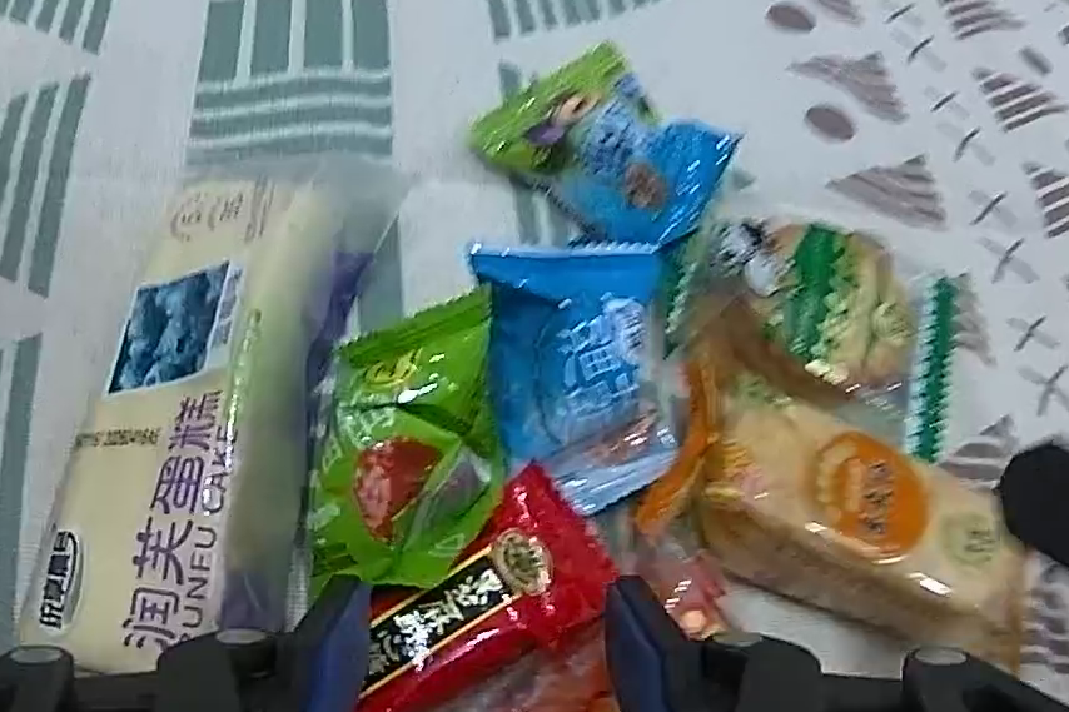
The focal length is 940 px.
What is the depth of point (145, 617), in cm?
14.1
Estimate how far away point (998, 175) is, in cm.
27.2
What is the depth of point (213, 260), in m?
0.179
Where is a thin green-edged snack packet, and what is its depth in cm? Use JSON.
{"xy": [406, 486], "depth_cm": 16.2}
